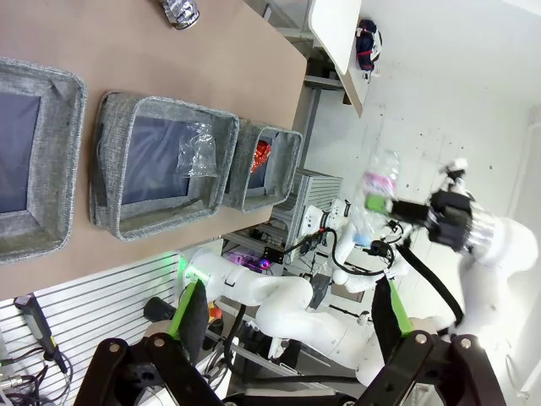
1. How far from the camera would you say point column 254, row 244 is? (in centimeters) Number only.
214.9
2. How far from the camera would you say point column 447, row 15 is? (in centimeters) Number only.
162.0
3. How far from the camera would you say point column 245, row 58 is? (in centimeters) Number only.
68.8
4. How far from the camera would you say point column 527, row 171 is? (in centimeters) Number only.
249.6
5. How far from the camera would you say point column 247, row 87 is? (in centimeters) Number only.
73.7
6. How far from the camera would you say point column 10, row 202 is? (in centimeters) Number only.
30.0
